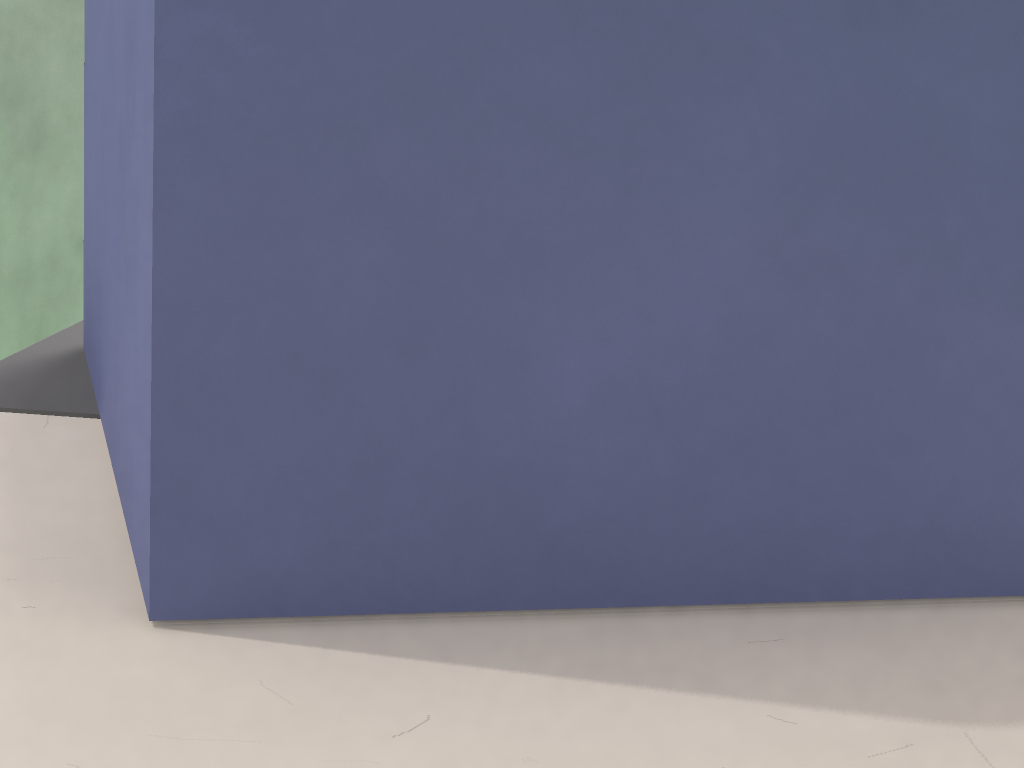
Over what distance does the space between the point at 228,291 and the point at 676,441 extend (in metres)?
0.125

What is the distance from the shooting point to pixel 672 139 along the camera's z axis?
1.927 ft

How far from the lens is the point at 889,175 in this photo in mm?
602

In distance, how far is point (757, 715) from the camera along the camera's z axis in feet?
1.752

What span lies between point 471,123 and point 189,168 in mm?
71

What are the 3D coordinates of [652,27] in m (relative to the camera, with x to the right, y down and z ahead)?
(0.035, -0.090, 0.580)

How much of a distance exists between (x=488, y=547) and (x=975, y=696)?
0.130 m

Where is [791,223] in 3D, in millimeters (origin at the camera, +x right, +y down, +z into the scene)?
(73, -42, 599)

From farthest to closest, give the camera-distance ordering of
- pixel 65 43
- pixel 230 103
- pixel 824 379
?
pixel 65 43 → pixel 824 379 → pixel 230 103

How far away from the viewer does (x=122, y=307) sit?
684 mm

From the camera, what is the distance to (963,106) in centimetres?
60.3

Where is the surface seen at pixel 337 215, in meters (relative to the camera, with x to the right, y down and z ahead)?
(-0.043, -0.042, 0.572)

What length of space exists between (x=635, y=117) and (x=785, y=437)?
9.6 cm

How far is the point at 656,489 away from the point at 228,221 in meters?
0.133

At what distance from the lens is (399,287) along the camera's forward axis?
1.900 feet

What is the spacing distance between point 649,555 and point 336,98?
14.7 centimetres

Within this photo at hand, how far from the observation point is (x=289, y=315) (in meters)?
0.574

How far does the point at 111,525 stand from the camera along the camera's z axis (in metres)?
0.677

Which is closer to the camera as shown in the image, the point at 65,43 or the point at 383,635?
the point at 383,635

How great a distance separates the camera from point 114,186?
720mm

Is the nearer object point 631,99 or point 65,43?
point 631,99

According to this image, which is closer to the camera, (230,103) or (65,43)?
(230,103)

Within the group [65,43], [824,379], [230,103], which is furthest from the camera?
[65,43]
